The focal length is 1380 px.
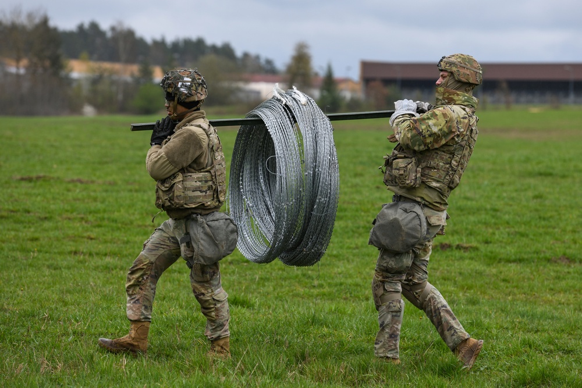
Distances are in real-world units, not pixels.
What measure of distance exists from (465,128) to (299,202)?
1.63m

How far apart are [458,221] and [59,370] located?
14.9 metres

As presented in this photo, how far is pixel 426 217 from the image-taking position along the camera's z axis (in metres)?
11.0

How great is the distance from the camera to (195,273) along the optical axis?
36.2ft

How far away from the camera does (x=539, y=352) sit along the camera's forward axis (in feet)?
39.8

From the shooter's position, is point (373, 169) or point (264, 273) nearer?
point (264, 273)

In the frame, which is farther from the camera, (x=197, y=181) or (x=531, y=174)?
(x=531, y=174)

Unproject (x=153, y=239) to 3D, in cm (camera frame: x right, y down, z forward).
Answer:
(-112, 38, 1123)

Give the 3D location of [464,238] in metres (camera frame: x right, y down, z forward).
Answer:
(2.75, 0.70, 21.87)

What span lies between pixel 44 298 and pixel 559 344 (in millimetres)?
5194

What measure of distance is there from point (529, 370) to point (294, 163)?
2572mm

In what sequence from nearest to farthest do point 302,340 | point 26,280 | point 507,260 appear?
point 302,340 → point 26,280 → point 507,260

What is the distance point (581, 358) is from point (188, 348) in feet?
11.0

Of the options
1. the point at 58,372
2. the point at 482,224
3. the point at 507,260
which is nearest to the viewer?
the point at 58,372

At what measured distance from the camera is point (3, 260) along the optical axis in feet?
57.6

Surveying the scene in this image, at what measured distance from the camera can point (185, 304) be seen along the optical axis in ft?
47.0

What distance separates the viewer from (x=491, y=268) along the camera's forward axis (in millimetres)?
18766

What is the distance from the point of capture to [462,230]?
75.1 feet

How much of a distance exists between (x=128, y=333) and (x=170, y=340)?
2.48 feet

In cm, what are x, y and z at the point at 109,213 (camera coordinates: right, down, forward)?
(-322, 34, 2439)

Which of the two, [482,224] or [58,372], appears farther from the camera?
[482,224]

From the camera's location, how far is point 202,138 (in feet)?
34.9

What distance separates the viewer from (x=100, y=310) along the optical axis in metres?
13.5
